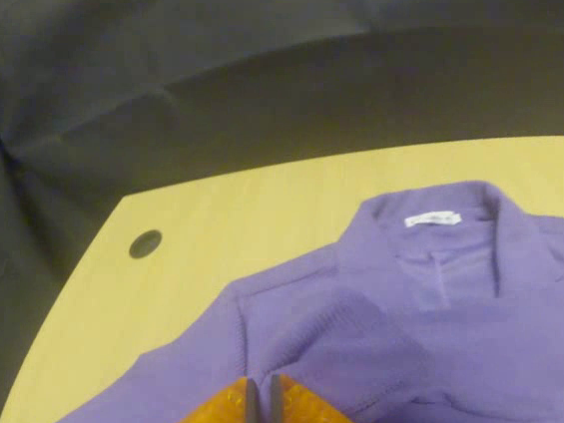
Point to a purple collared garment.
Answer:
[469,324]

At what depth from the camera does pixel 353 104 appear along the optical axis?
45.0 centimetres

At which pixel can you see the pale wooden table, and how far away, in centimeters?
(240, 225), 33.8 centimeters

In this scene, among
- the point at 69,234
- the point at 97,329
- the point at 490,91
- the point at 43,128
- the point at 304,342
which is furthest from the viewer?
the point at 69,234

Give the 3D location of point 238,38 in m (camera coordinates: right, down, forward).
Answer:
(-0.056, -0.278, 0.387)

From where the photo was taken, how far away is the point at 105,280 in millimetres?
329

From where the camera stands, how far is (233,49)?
1.315ft

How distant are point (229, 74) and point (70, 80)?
0.317 meters

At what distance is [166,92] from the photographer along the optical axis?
46.6 centimetres

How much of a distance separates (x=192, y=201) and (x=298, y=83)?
9.53 inches

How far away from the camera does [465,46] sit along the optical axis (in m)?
0.345

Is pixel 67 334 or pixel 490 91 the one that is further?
pixel 490 91

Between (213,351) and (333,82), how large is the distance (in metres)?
0.409

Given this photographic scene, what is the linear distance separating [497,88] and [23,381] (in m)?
0.805

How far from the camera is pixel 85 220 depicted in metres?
0.739

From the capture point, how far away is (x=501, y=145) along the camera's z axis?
338 millimetres

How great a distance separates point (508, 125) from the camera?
16.82 inches

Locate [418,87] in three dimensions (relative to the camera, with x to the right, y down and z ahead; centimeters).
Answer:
(20.3, -21.2, 41.3)

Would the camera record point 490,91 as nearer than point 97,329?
No
